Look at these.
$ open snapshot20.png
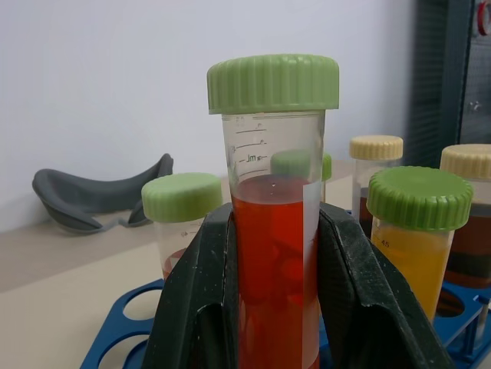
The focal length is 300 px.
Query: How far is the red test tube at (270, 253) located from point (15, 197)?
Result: 0.476 m.
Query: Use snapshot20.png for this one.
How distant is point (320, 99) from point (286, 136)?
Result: 0.011 m.
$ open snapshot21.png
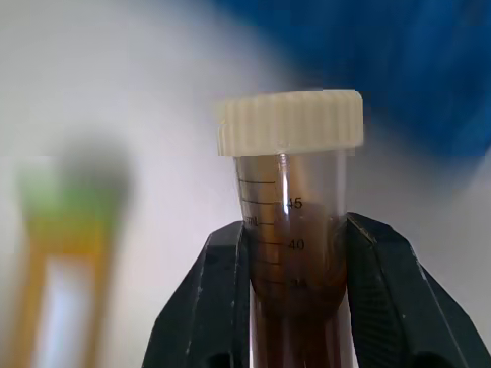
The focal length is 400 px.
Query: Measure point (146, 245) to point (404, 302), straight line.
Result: 0.127 m.
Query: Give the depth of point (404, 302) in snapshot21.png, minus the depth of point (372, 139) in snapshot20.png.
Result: -0.147 m.
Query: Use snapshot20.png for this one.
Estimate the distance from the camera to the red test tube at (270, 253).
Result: 0.076 m.
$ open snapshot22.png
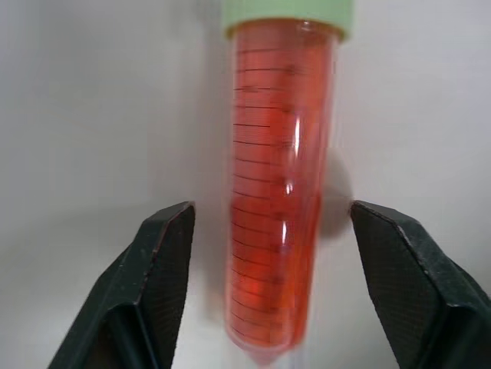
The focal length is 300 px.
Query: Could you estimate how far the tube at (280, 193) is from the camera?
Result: 0.085 m.
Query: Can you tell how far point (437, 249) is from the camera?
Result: 0.067 m.
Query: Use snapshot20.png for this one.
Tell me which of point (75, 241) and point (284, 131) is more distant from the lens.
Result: Point (75, 241).
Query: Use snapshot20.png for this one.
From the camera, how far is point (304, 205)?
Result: 0.073 m.
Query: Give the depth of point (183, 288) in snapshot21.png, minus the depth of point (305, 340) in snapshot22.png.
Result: -0.036 m.
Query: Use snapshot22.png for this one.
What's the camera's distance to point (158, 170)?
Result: 0.102 m.
